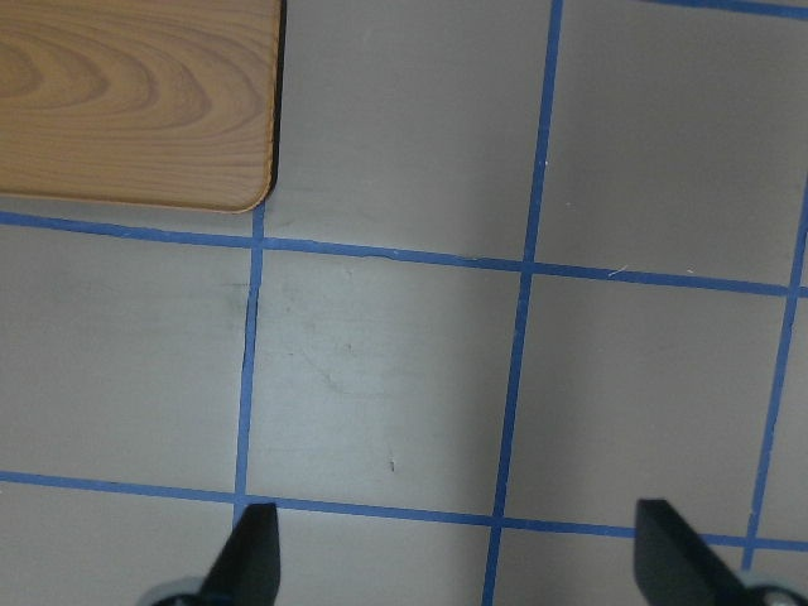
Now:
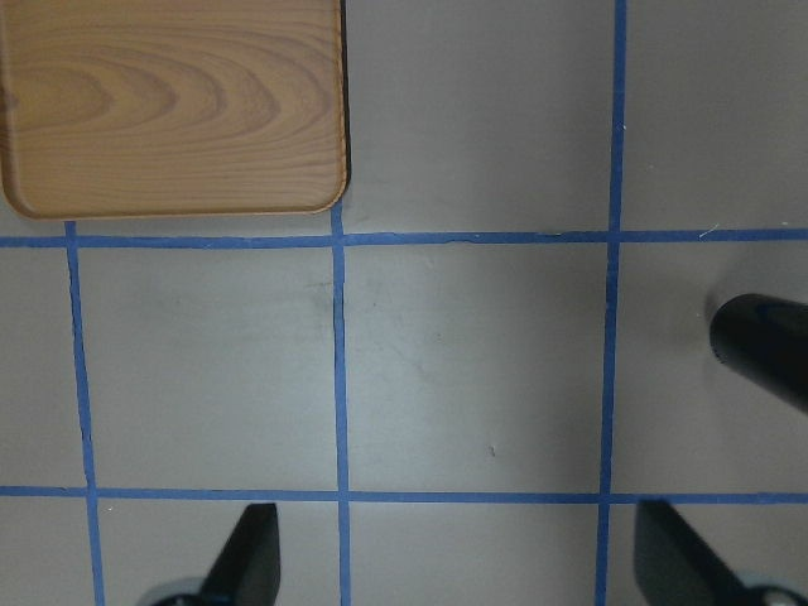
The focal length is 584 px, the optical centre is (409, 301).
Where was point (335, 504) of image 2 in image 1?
[230, 506]
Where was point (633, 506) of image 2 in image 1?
[524, 532]
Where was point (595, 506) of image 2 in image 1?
[487, 529]
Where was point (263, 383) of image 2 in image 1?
[168, 378]
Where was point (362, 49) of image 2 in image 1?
[300, 58]
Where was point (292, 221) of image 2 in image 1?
[213, 219]
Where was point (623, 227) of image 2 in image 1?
[536, 259]
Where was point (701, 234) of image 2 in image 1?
[610, 273]
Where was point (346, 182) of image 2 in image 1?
[270, 186]
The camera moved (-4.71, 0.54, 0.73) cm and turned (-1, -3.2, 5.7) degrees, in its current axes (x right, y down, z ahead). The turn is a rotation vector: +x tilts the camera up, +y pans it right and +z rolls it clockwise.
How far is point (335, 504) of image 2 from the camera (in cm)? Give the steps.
In image 1: (230, 506)
Lens distortion: small
Without the rotation = (230, 506) rotated by (1, 3.2, -5.7) degrees = (286, 507)
Disparity in x = 286 - 335 = -49 px
Pixels from centre = 286 - 409 = -123 px
Depth = (focal length * move right - pixels from centre * move ahead) / disparity = (584 * (-4.71) - (-123) * 0.73) / (-49) = (-2750.64 - (-89.79)) / (-49) = -2660.85 / (-49) = 54.3 cm
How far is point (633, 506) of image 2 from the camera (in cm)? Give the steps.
In image 1: (524, 532)
Lens distortion: small
Without the rotation = (524, 532) rotated by (1, 3.2, -5.7) degrees = (580, 509)
Disparity in x = 580 - 633 = -53 px
Pixels from centre = 580 - 409 = 171 px
Depth = (focal length * move right - pixels from centre * move ahead) / disparity = (584 * (-4.71) - 171 * 0.73) / (-53) = (-2750.64 - 124.83) / (-53) = -2875.47 / (-53) = 54.3 cm
